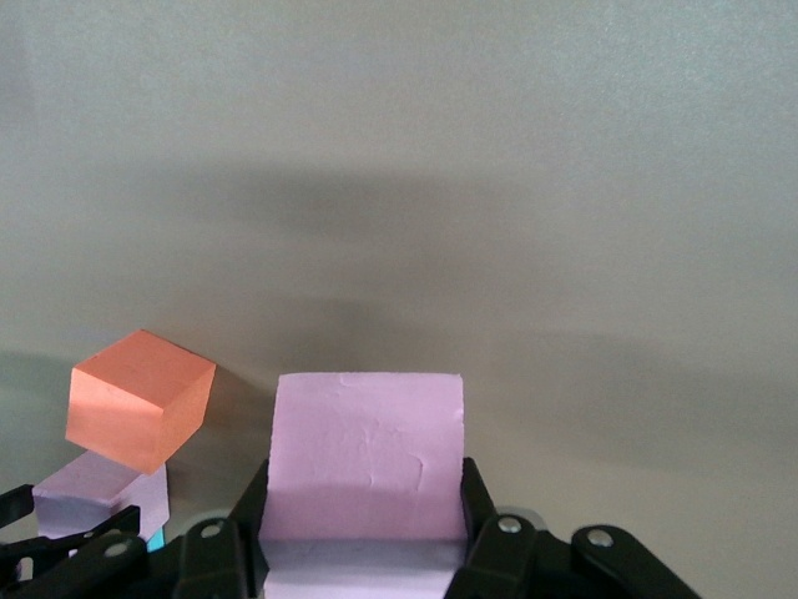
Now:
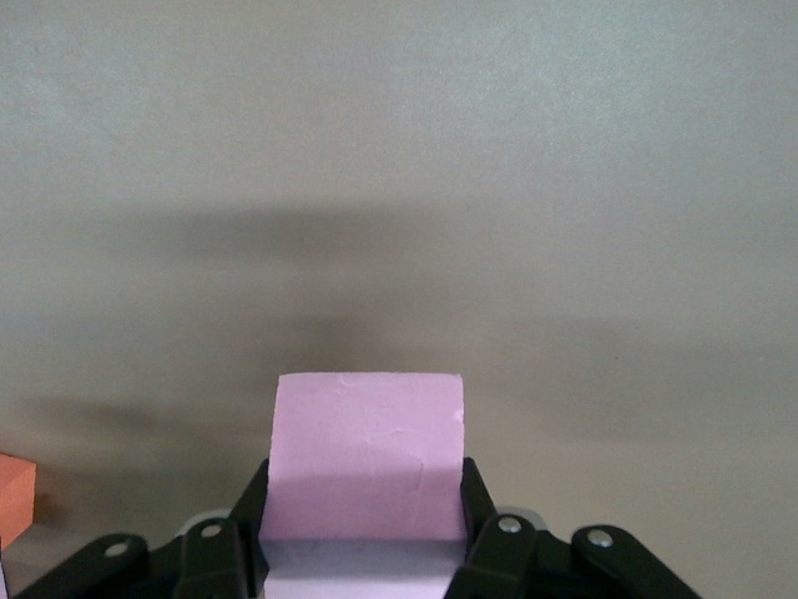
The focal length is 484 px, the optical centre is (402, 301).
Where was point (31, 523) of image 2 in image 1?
[200, 425]
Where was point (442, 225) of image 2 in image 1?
[771, 133]
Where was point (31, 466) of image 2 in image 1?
[212, 366]
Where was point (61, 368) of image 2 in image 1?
[263, 264]
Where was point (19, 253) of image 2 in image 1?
[242, 128]
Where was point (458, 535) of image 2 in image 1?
moved
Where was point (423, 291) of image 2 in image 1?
[719, 215]
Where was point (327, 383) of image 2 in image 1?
moved
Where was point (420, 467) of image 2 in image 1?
moved
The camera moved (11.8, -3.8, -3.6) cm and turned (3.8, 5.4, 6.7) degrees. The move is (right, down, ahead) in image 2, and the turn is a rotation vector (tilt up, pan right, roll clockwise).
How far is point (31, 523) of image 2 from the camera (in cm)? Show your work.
Match in image 1: (200, 425)
Lens distortion: small
Without the rotation = (200, 425) rotated by (-3.8, -5.4, -6.7) degrees = (158, 493)
Parallax in x = 158 - 31 = 127 px
Pixels from centre = 158 - 402 = -244 px
Depth = (focal length * move right - pixels from centre * move ahead) / parallax = (484 * 11.8 - (-244) * (-3.6)) / 127 = (5711.2 - 878.4) / 127 = 4832.8 / 127 = 38.1 cm
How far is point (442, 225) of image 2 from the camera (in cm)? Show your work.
Match in image 1: (771, 133)
Lens distortion: small
Without the rotation = (771, 133) rotated by (-3.8, -5.4, -6.7) degrees = (679, 142)
Parallax in x = 679 - 442 = 237 px
Pixels from centre = 679 - 402 = 277 px
Depth = (focal length * move right - pixels from centre * move ahead) / parallax = (484 * 11.8 - 277 * (-3.6)) / 237 = (5711.2 - (-997.2)) / 237 = 6708.4 / 237 = 28.3 cm
